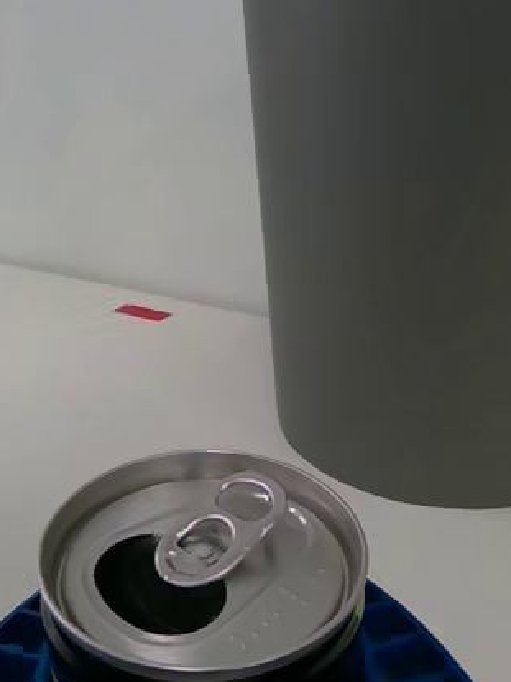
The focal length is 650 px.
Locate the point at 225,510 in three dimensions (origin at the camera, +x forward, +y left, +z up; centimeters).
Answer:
(11.7, 0.5, -3.1)

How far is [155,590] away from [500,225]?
175mm

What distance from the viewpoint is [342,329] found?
0.265 metres

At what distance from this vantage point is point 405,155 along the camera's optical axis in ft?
0.729

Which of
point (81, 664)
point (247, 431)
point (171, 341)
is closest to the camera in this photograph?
point (81, 664)

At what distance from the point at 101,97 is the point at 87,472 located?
33.4cm

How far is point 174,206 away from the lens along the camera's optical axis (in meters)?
0.512

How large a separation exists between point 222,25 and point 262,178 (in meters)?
0.216

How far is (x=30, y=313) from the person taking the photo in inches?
19.70

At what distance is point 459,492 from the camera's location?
0.274 metres

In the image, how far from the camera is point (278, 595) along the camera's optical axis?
100 mm

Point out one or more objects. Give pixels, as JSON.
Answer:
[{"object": "Pepsi can", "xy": [202, 636]}]

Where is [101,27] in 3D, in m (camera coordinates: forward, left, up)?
(0.492, 0.116, 0.234)

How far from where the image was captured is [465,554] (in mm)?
250

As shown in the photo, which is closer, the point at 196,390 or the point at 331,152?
the point at 331,152

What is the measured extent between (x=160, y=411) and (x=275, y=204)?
0.138 meters

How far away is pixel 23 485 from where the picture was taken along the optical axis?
0.286 m

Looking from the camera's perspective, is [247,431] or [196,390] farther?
[196,390]
